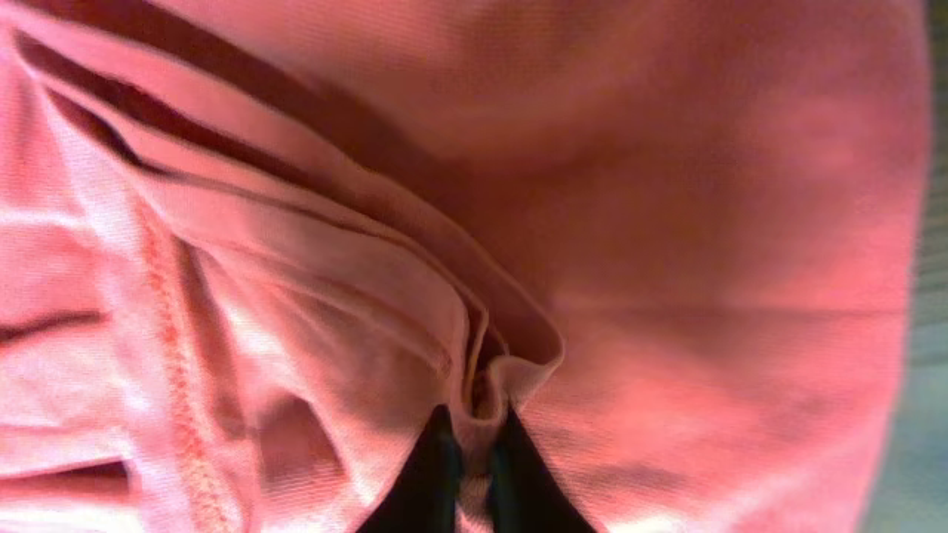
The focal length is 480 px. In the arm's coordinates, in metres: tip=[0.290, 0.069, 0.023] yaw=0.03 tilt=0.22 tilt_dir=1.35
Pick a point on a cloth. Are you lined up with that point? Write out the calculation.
Cloth: at (376, 209)
Going straight down, the gripper lands at: (464, 389)
Error right in the image ≈ -0.020 m
Error up in the image ≈ 0.044 m
Image right, in the arm's axes = (cos(yaw), sin(yaw)) = (cos(0.03), sin(0.03)) = (1.000, 0.030)
Image up, in the arm's axes = (-sin(yaw), cos(yaw)) = (-0.030, 1.000)
Move = error right × image right + error up × image up = -0.020 × (1.000, 0.030) + 0.044 × (-0.030, 1.000) = (-0.021, 0.043) m
Goal = tip + move = (0.290, 0.069) + (-0.021, 0.043) = (0.269, 0.112) m
Length of the move = √((-0.021)² + 0.043²) = 0.048 m
Lined up (within 0.02 m)? 0.048 ≥ 0.02, so no
